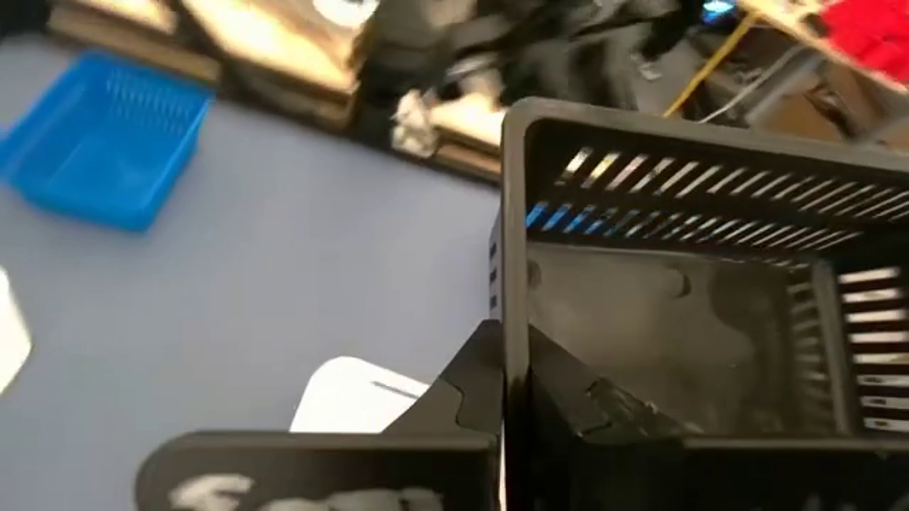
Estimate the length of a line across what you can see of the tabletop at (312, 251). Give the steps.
True size ≈ 50.5 cm
Endpoints: (26, 364), (482, 184)
Apparent size = √((482 - 26)² + (364 - 184)²) = 490 px
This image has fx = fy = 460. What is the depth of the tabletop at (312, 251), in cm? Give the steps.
Depth = focal length · true size / apparent size = 460 · 50.5 / 490 = 47.4 cm
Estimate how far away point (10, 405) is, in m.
0.330
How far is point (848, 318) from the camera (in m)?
0.190
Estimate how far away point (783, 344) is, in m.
0.186
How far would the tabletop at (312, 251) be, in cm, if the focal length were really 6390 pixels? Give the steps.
Depth = focal length · true size / apparent size = 6390 · 50.5 / 490 = 658.6 cm
